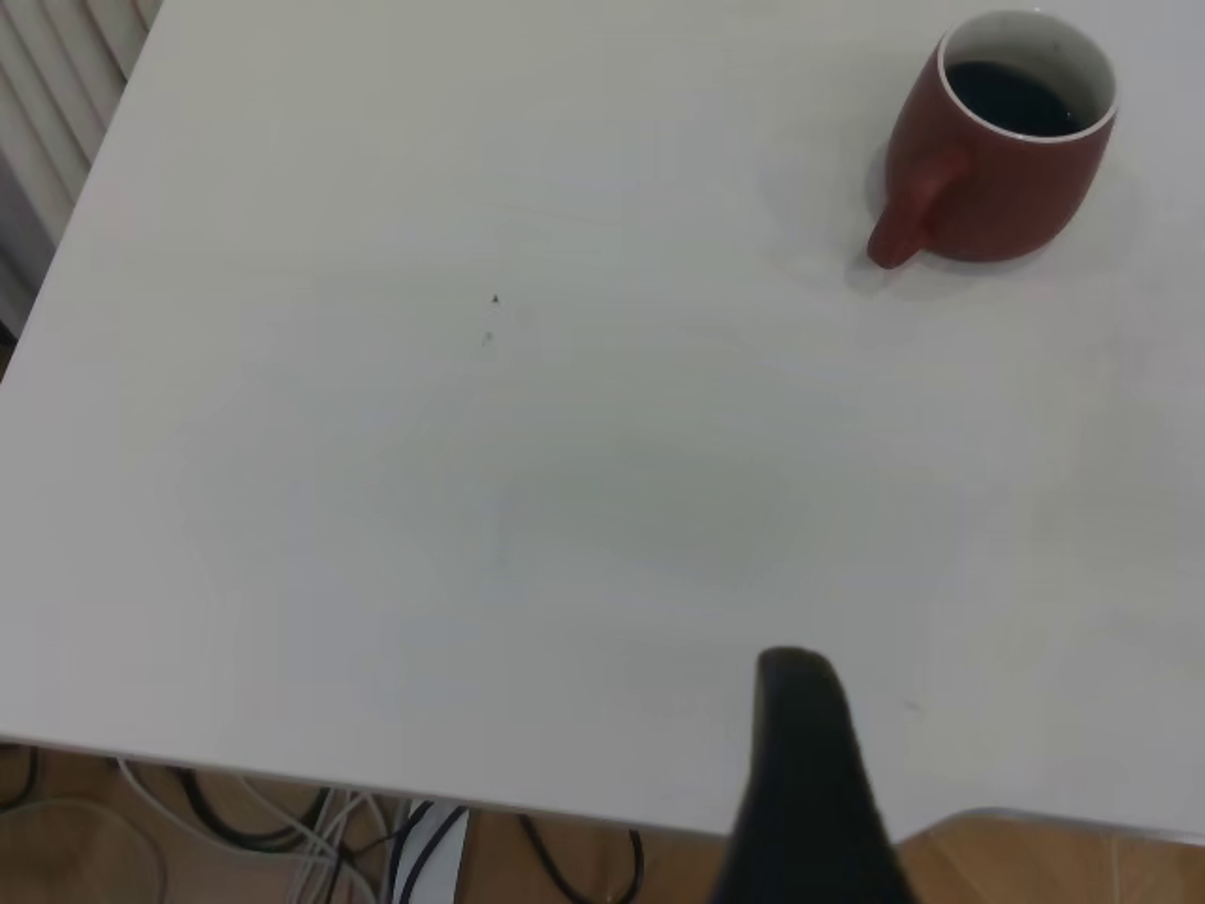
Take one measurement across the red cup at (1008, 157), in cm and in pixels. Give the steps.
True size ≈ 9.0 cm
Endpoints: (900, 114), (1087, 189)
Size in pixels = √((1087 - 900)² + (189 - 114)²) = 201 px
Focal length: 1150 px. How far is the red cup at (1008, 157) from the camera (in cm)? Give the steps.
Distance = focal length · true size / size in pixels = 1150 · 9.0 / 201 = 51.5 cm
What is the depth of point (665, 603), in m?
0.492
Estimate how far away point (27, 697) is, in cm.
47.7
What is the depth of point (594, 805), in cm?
45.8
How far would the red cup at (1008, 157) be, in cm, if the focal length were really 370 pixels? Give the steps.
Distance = focal length · true size / size in pixels = 370 · 9.0 / 201 = 16.6 cm
